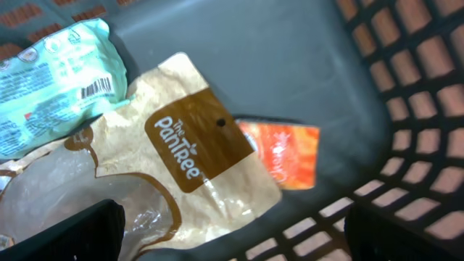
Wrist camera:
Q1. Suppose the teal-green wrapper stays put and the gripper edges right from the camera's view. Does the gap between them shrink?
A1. no

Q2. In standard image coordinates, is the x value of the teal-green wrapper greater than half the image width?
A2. no

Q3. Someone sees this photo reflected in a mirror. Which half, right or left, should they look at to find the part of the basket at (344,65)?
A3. left

